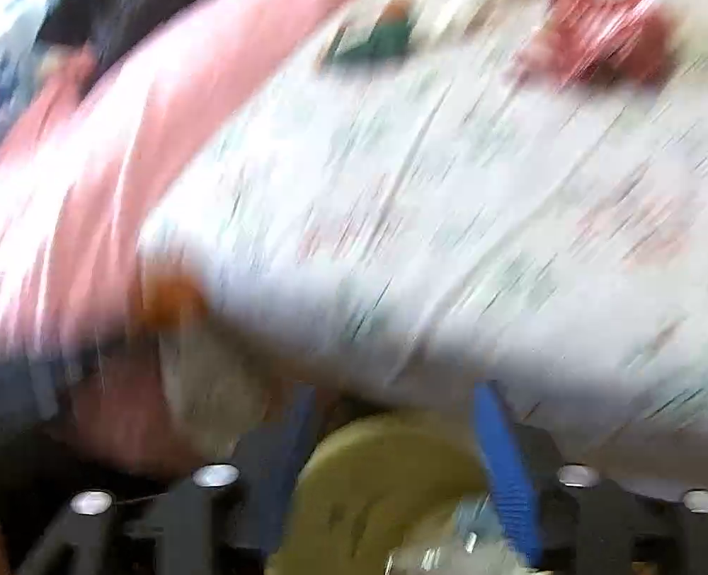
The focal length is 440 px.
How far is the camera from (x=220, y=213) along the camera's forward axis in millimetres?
256

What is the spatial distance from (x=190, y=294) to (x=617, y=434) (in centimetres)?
25.7

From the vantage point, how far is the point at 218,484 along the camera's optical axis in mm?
75

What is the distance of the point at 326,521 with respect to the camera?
1.167ft

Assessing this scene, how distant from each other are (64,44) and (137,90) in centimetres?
89.5

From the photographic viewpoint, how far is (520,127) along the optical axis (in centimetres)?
19.0

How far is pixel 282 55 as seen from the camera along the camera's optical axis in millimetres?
388

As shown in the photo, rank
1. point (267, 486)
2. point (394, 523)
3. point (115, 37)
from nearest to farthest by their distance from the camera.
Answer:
point (267, 486) < point (394, 523) < point (115, 37)

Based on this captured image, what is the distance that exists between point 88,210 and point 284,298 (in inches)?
9.27

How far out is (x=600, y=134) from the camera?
6.53 inches

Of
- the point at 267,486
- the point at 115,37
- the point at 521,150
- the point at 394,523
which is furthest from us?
the point at 115,37

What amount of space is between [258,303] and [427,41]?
0.227 m

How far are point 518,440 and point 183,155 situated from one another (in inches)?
13.60

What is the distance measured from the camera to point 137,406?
313 millimetres

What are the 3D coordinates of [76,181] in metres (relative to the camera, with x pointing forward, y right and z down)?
(0.336, -0.259, -0.095)

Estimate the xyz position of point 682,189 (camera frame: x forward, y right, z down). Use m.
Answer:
(0.130, 0.126, -0.038)

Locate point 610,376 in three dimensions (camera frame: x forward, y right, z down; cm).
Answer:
(11.7, 7.9, 2.8)

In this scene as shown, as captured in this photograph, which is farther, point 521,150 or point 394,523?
point 394,523

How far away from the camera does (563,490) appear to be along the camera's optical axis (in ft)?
0.225

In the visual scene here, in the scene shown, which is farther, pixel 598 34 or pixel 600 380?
pixel 598 34

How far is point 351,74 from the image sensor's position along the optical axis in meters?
0.301

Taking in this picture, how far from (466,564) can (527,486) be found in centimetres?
39.3

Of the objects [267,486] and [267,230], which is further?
[267,230]
